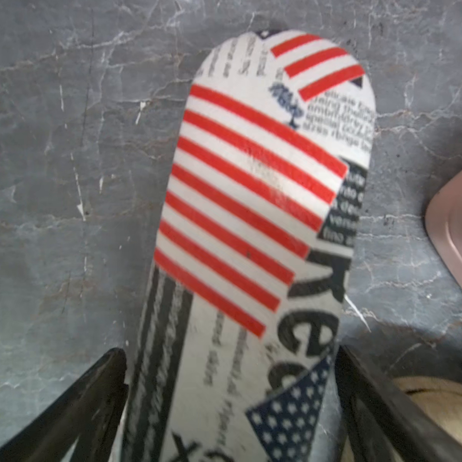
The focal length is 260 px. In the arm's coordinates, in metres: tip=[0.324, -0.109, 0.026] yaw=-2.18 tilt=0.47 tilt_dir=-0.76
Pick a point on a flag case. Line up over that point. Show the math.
Flag case: at (263, 200)
Spot straight below the gripper: (232, 367)
Gap right in the image ≈ 0.005 m
Gap up in the image ≈ 0.054 m
Image right, in the arm's axes = (cos(yaw), sin(yaw)) = (cos(-2.18), sin(-2.18)) = (-0.572, -0.820)
Image up, in the arm's axes = (-sin(yaw), cos(yaw)) = (0.820, -0.572)
Move = gap right × image right + gap up × image up = 0.005 × (-0.572, -0.820) + 0.054 × (0.820, -0.572) = (0.041, -0.035) m
New position = tip + move = (0.324, -0.109) + (0.041, -0.035) = (0.365, -0.144) m
Length of the move = √(0.041² + (-0.035)²) = 0.054 m
Lined up already (within 0.02 m)? 0.054 ≥ 0.02, so no
